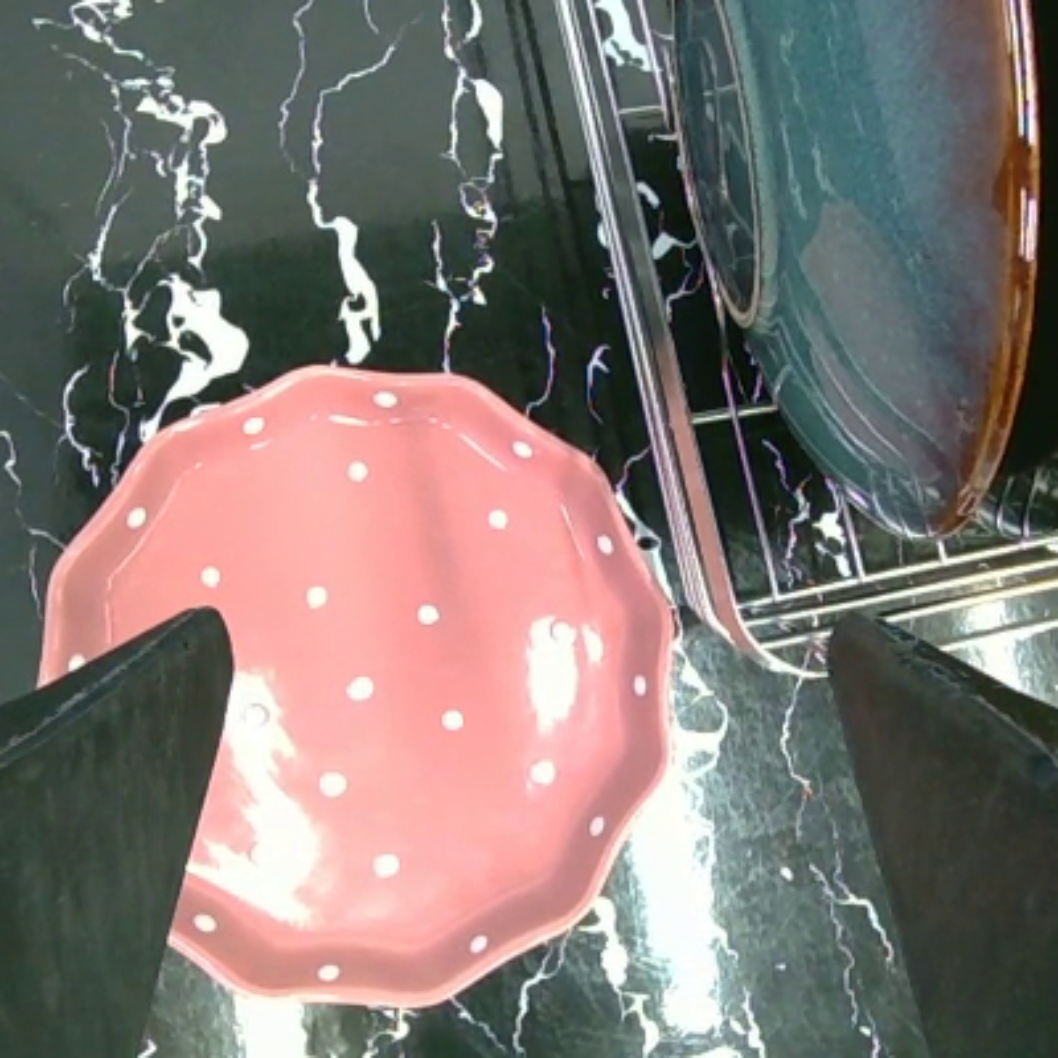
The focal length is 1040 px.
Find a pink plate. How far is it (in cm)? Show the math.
Location: (427, 577)
Edge pixels: (238, 403), (509, 957)
Size in the image = √((509 − 238)² + (957 − 403)²) = 617 px
Real size ≈ 19.2 cm
Depth = focal length × real size / size in the image = 1040 × 19.2 / 617 = 32.4 cm
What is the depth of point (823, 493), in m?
0.368
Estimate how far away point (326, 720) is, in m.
0.328
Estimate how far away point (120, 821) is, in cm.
10.8
